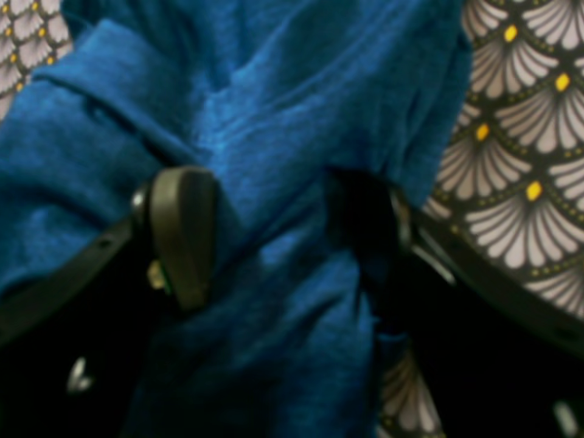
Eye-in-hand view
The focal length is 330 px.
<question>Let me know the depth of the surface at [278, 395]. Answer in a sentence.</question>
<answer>The distance from the camera to the surface at [278, 395] is 95 mm.</answer>
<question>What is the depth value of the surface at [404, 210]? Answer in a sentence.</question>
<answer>Along the camera's viewing axis, the surface at [404, 210] is 84 mm out.</answer>
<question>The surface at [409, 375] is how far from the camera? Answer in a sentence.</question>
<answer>The camera is separated from the surface at [409, 375] by 106 mm.</answer>
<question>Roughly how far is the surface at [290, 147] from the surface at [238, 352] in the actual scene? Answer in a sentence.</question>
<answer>The surface at [290, 147] and the surface at [238, 352] sit about 61 mm from each other.</answer>
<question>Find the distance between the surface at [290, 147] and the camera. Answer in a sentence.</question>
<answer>The estimated depth of the surface at [290, 147] from the camera is 98 mm.</answer>
